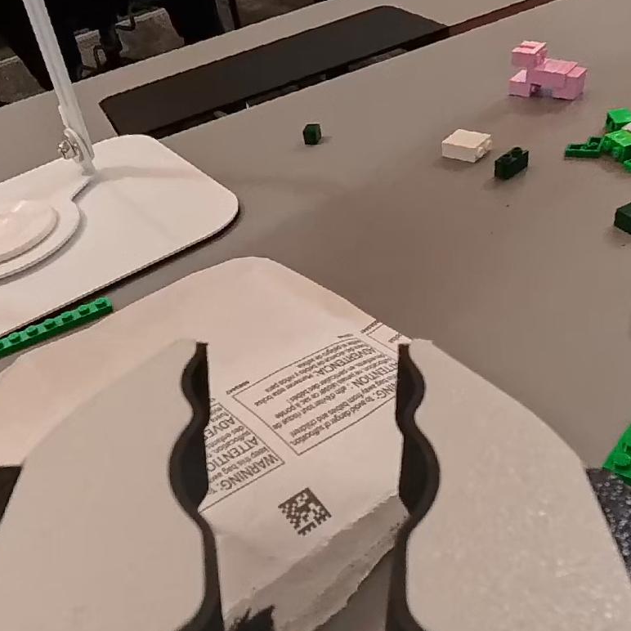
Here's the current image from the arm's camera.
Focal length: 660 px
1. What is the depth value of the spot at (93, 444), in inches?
3.7 in from the camera.
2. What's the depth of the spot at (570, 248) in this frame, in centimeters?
Somewhere near 28.1 cm.
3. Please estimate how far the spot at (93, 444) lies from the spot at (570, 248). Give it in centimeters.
Looks like 23.7 cm.
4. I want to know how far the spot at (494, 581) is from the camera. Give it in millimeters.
Its depth is about 73 mm.
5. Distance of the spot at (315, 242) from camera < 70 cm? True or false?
True
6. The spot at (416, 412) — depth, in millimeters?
About 103 mm.
